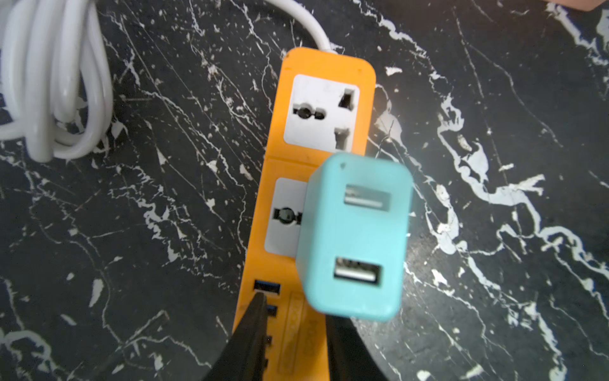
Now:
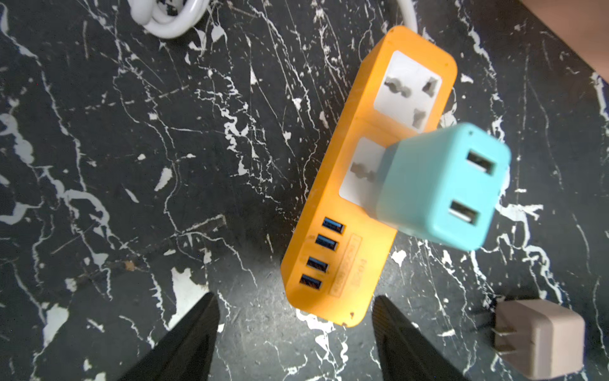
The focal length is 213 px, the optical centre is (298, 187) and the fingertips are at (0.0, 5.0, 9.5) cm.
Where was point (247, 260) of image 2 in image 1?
[202, 352]
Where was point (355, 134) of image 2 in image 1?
[269, 177]
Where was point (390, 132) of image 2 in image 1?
[310, 163]
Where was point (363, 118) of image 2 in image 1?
[274, 157]
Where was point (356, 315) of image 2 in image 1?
out of view
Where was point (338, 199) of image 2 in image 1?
[266, 256]
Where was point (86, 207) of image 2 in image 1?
[27, 346]
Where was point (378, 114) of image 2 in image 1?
[292, 147]
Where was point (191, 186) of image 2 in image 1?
[124, 290]
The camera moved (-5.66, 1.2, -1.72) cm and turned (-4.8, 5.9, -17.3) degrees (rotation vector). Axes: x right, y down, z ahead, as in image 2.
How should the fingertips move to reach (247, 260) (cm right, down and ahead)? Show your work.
Same point in image 1: (202, 352)
Lens distortion: small
Without the rotation = (202, 352) rotated by (4.8, -5.9, 17.3) degrees = (137, 296)
Shift in x = 137 - 247 = -110 px
Pixels from centre = 137 - 298 = -161 px
Depth = (focal length · move right - pixels from centre · move ahead) / shift = (213 · (-5.66) - (-161) · (-1.72)) / (-110) = (-1205.58 - 276.92) / (-110) = -1482.5 / (-110) = 13.5 cm
Right of the camera ≈ -3.2 cm
Down from the camera ≈ 4.3 cm
Offset = (right, down, depth) - fingertips = (-3.2, 4.3, 13.5) - (0.0, 5.0, 9.5) = (-3.2, -0.7, 4.0) cm
Between the fingers? no
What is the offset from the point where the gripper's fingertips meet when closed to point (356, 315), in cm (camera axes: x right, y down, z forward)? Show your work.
Same point in image 1: out of view, so can't triangulate
Depth by eye ≈ 11.7 cm
Right of the camera ≈ 3.2 cm
Down from the camera ≈ 6.6 cm
Offset = (right, down, depth) - fingertips = (3.2, 6.6, 11.7) - (0.0, 5.0, 9.5) = (3.2, 1.6, 2.2) cm
Between the fingers? no
